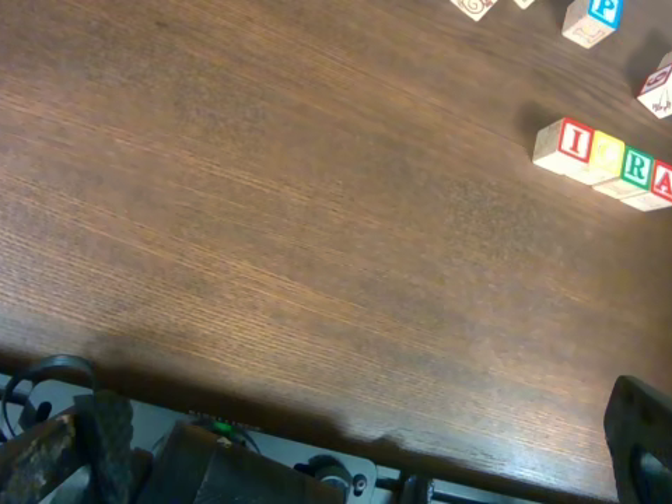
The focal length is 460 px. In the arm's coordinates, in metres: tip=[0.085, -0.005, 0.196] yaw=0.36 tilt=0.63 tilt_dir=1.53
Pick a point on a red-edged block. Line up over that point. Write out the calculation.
Red-edged block: at (664, 195)
Where the gripper would land: (263, 339)
Offset right in the picture ~ 0.313 m
Offset up in the picture ~ 0.114 m
Picture right, in the arm's axes = (cos(yaw), sin(yaw)) = (cos(0.36), sin(0.36)) = (0.936, 0.352)
Picture up, in the arm's axes = (-sin(yaw), cos(yaw)) = (-0.352, 0.936)
Move = offset right * picture right + offset up * picture up = 0.313 * (0.936, 0.352) + 0.114 * (-0.352, 0.936) = (0.253, 0.217) m
New position = tip + move = (0.085, -0.005) + (0.253, 0.217) = (0.338, 0.212) m
Length of the move = sqrt(0.253**2 + 0.217**2) = 0.333 m
Lined up before the move (within 0.02 m)? 0.333 >= 0.02, so no
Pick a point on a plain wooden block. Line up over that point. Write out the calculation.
Plain wooden block: at (560, 156)
Where the gripper would land: (263, 339)
Offset right in the picture ~ 0.218 m
Offset up in the picture ~ 0.138 m
Picture right, in the arm's axes = (cos(yaw), sin(yaw)) = (cos(0.36), sin(0.36)) = (0.936, 0.352)
Picture up, in the arm's axes = (-sin(yaw), cos(yaw)) = (-0.352, 0.936)
Move = offset right * picture right + offset up * picture up = 0.218 * (0.936, 0.352) + 0.138 * (-0.352, 0.936) = (0.155, 0.206) m
New position = tip + move = (0.085, -0.005) + (0.155, 0.206) = (0.240, 0.201) m
Length of the move = sqrt(0.155**2 + 0.206**2) = 0.258 m
Lined up before the move (within 0.02 m)? 0.258 >= 0.02, so no
